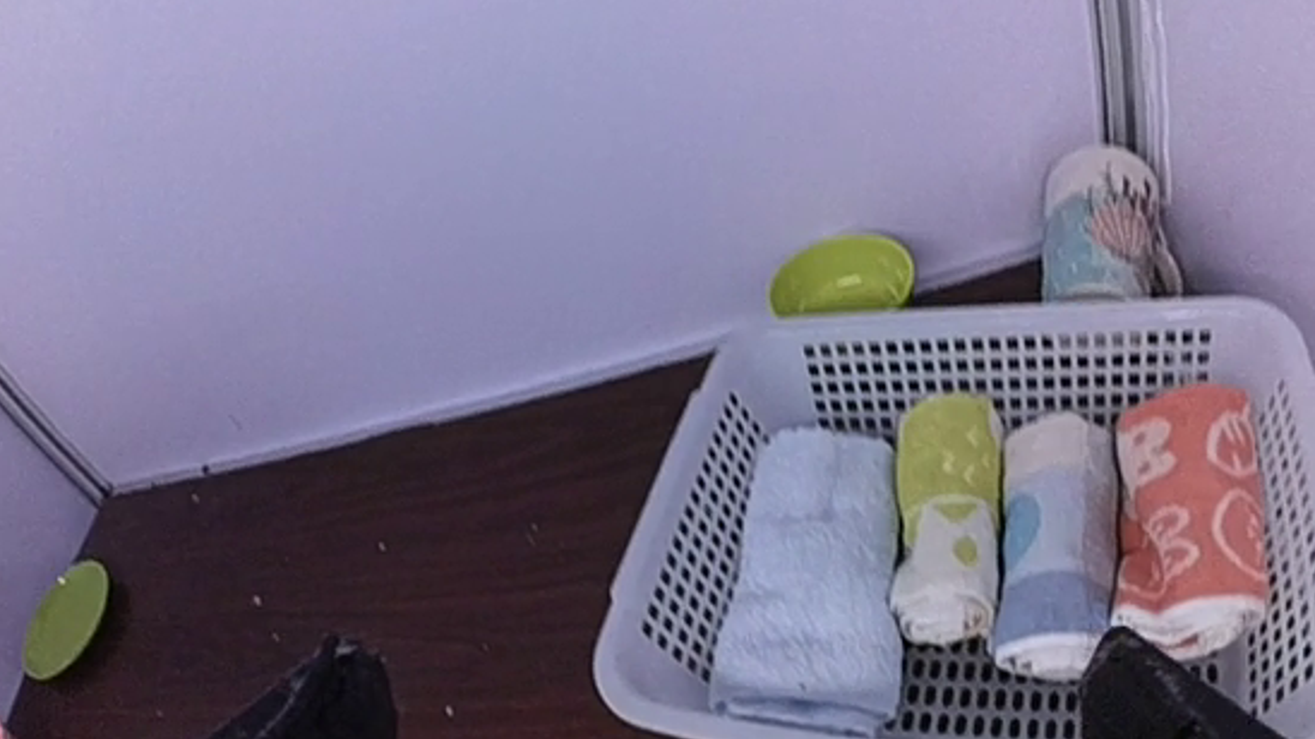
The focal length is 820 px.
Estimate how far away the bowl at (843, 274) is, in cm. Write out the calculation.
True size ≈ 11.0 cm
Edges: (772, 279), (913, 269)
Size in the image = sqrt((913 - 772)^2 + (279 - 269)^2) = 141 px
Distance from the camera = focal length * true size / size in the image = 820 * 11.0 / 141 = 64.0 cm
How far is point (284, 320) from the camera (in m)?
0.66
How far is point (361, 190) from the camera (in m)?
0.59
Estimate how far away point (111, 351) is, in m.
0.68
